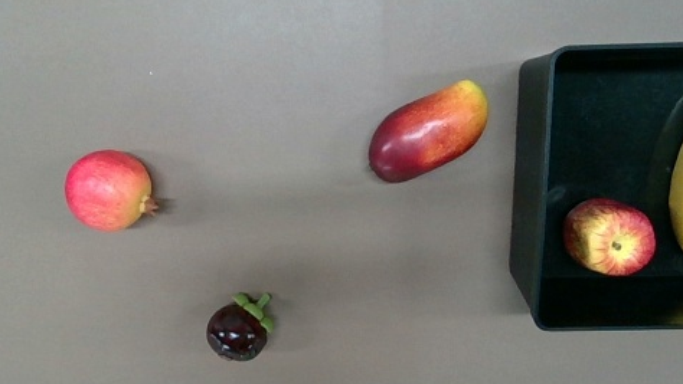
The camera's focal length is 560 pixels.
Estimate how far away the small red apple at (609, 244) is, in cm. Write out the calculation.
True span ~ 6.9 cm
Edge pixels: (609, 199), (609, 273)
Span in the image = 273 - 199 = 74 px
Depth = focal length * true span / span in the image = 560 * 6.9 / 74 = 52.2 cm
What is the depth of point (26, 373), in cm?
63.0
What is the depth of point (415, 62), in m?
0.53
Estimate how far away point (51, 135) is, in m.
0.56
